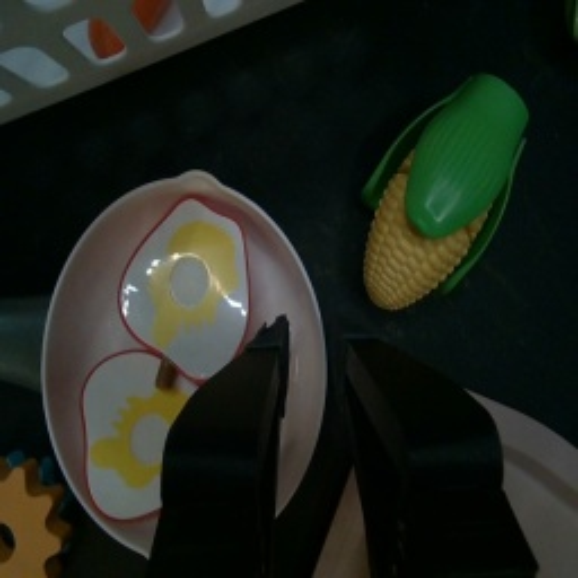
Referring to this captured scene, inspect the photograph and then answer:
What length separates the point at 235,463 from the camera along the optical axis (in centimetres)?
7.1

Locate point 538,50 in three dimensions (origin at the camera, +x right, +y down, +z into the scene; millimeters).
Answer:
(129, -92, 182)

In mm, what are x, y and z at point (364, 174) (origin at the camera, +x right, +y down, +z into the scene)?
(37, -43, 180)

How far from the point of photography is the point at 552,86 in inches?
7.14

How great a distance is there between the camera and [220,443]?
73 millimetres

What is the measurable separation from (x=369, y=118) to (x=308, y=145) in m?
0.033

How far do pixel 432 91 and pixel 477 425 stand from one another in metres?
0.150

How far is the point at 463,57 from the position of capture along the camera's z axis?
0.183m

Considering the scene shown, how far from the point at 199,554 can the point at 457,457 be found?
0.172ft

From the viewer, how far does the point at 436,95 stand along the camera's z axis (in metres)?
0.182

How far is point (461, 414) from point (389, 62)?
0.154 meters

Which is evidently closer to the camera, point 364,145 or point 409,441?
point 409,441

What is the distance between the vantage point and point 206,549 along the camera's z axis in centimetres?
6.7

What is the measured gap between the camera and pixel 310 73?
0.604 feet

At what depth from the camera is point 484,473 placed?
7.2 cm

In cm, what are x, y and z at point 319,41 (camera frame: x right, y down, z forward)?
(1.5, -9.7, 18.5)

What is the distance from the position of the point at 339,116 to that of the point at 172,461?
0.153 metres

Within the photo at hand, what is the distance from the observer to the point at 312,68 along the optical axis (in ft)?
0.604

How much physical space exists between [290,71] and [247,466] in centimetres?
15.9
